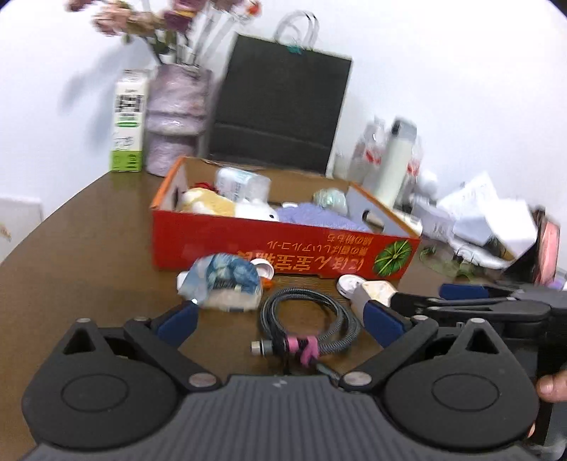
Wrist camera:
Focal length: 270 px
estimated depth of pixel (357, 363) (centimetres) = 20.4
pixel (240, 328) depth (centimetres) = 21.7
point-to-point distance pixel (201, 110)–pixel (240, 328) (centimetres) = 43.7
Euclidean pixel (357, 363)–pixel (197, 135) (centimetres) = 50.3
